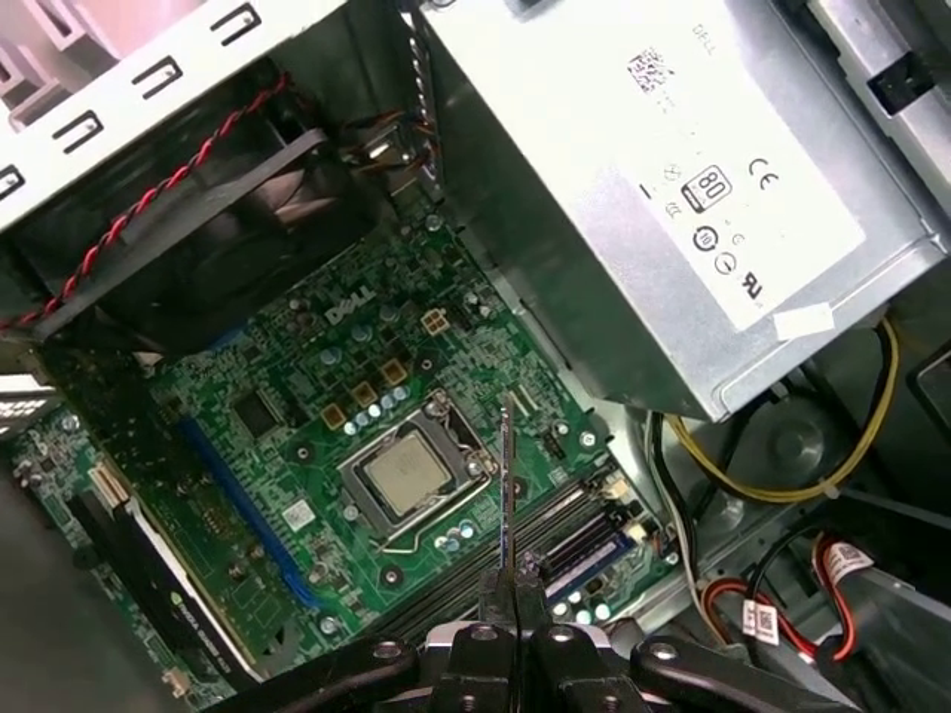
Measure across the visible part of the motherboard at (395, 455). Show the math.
True size ~ 24.7 cm
Opposite edges: (102, 578), (562, 386)
Size in pixels = sqrt((562 - 102)**2 + (578 - 386)**2) = 498 px
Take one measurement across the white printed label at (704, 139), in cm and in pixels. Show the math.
True size ~ 8.1 cm
Opposite edges: (635, 28), (799, 290)
Size in pixels = sqrt((799 - 635)**2 + (290 - 28)**2) = 309 px
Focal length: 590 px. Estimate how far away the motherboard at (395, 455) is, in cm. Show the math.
Distance from the camera = focal length * true size / size in pixels = 590 * 24.7 / 498 = 29.3 cm
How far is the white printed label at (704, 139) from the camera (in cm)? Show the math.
Distance from the camera = focal length * true size / size in pixels = 590 * 8.1 / 309 = 15.5 cm
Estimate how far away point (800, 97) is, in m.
0.153
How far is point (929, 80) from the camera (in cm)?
14.4
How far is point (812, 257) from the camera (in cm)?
15.3
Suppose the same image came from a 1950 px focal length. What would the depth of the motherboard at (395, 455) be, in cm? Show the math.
Distance from the camera = focal length * true size / size in pixels = 1950 * 24.7 / 498 = 96.7 cm
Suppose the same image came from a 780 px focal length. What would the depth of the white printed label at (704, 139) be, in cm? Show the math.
Distance from the camera = focal length * true size / size in pixels = 780 * 8.1 / 309 = 20.4 cm
